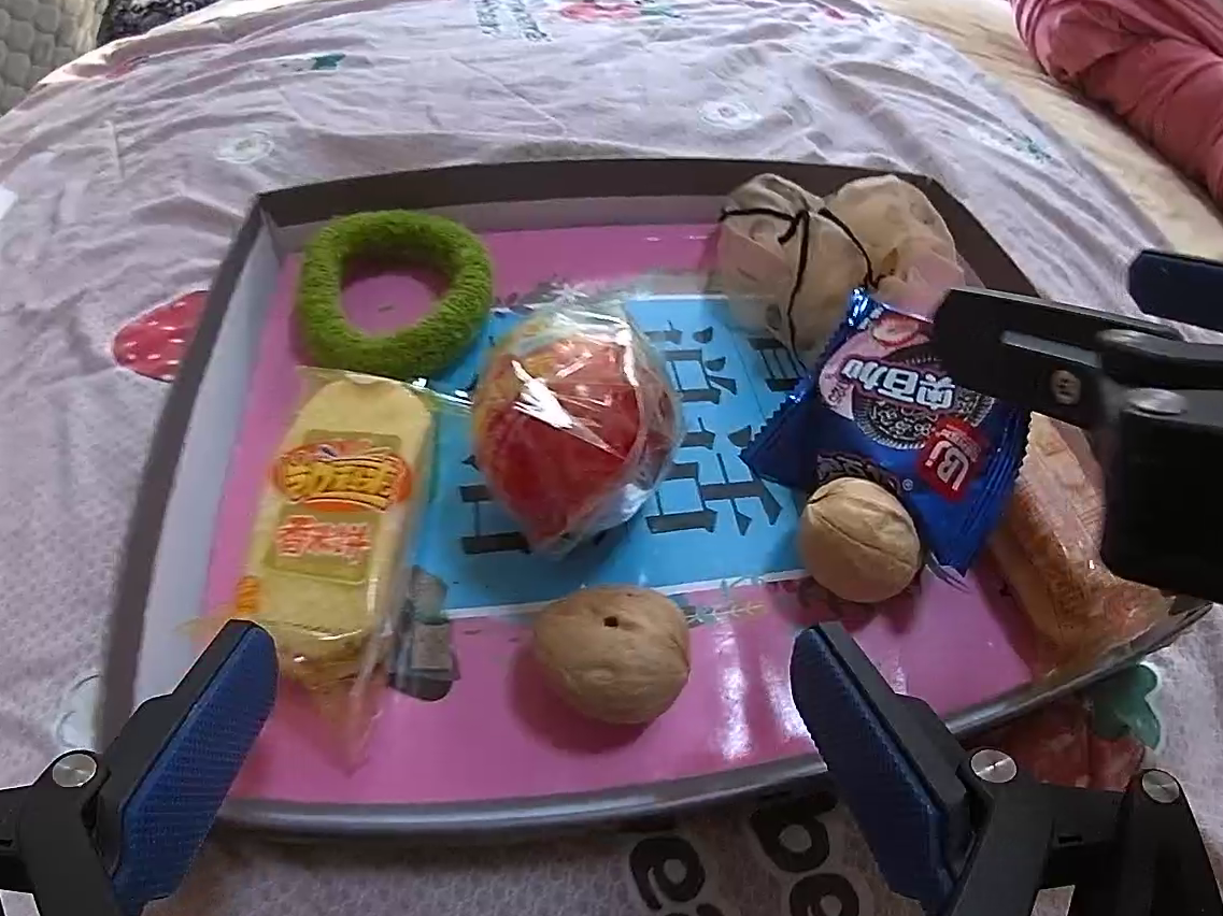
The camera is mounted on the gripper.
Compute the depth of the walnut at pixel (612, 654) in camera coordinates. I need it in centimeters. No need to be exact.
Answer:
Roughly 13cm from the viewpoint.
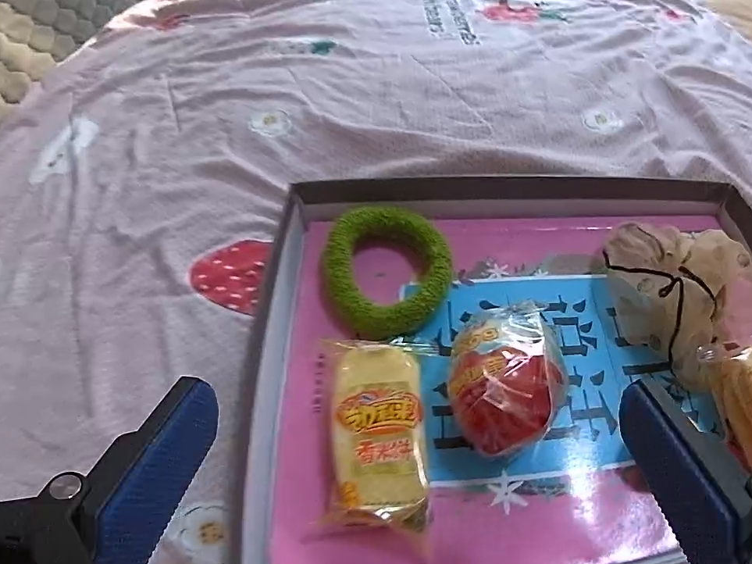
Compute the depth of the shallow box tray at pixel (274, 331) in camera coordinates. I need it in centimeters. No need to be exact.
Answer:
Roughly 23cm from the viewpoint.
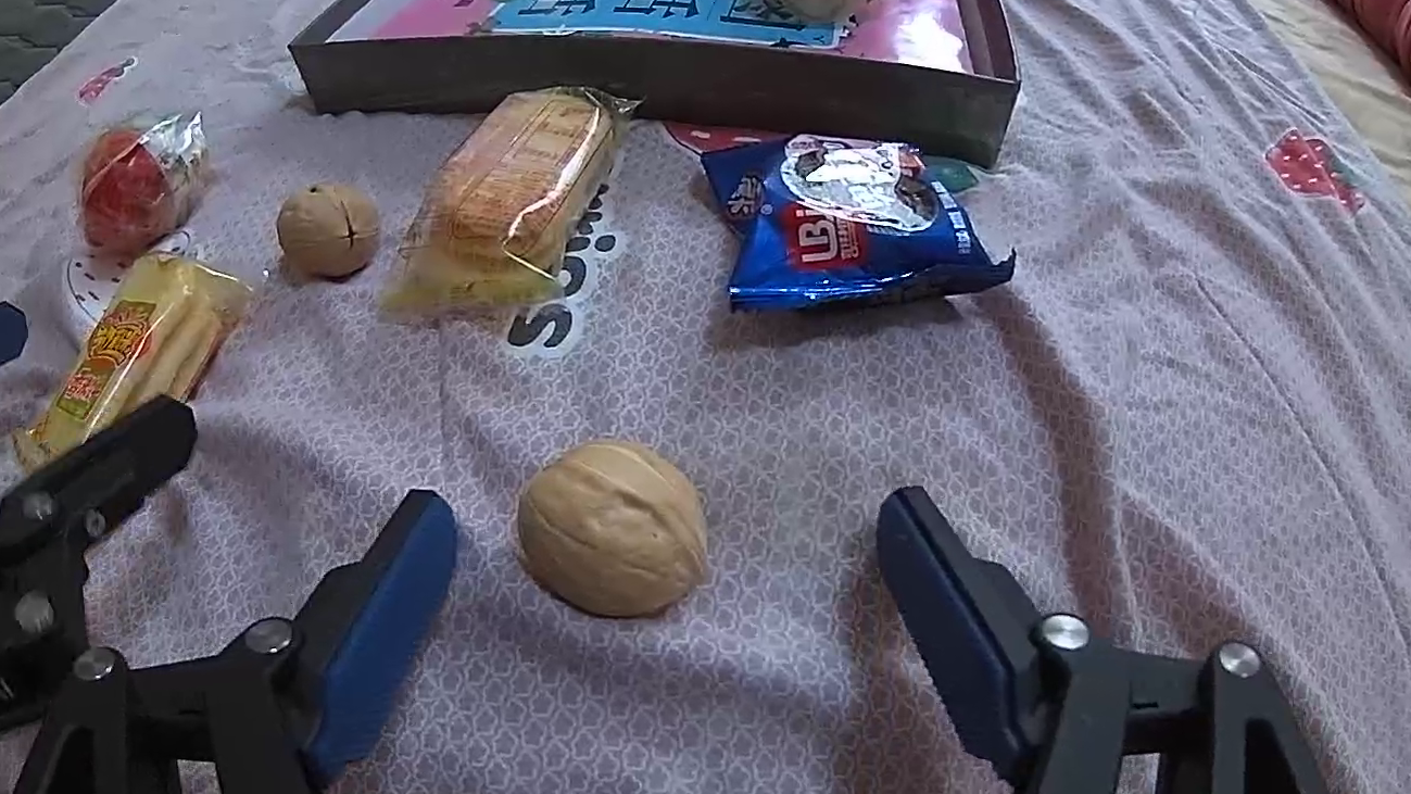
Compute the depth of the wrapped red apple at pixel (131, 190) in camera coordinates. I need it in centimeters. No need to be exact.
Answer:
Roughly 18cm from the viewpoint.
